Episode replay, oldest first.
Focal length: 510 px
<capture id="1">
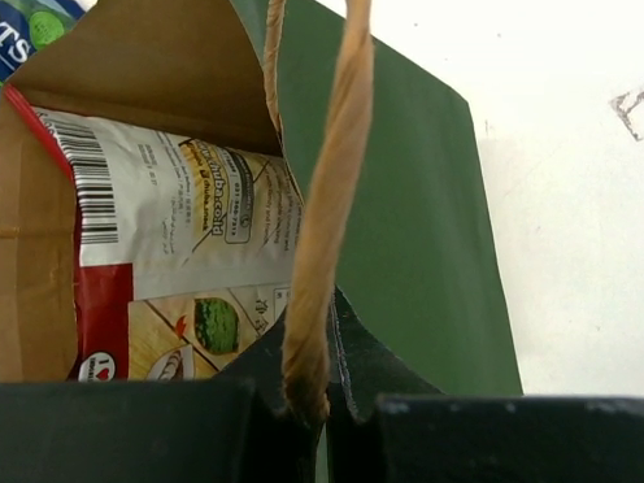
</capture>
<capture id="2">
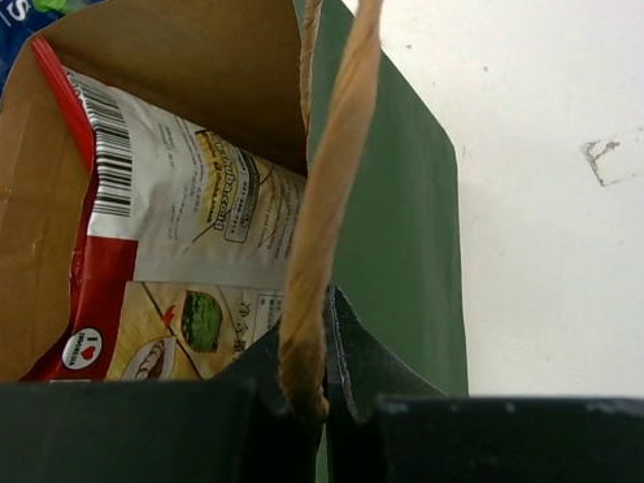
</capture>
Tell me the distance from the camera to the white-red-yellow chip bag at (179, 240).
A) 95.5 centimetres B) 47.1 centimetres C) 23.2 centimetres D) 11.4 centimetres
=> C
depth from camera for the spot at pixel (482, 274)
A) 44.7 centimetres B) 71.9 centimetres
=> A
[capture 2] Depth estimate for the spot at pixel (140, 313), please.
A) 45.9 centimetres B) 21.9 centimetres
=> B
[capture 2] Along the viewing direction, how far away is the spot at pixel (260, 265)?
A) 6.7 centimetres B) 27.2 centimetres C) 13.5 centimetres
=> B
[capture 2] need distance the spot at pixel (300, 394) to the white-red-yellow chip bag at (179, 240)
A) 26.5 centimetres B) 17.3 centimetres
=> B
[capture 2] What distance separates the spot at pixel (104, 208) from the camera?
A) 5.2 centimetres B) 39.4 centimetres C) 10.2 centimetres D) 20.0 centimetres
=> D
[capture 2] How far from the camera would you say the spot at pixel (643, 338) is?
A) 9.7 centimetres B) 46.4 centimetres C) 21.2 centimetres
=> B
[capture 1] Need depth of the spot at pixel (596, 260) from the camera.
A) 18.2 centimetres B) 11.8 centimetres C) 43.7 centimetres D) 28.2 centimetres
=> C
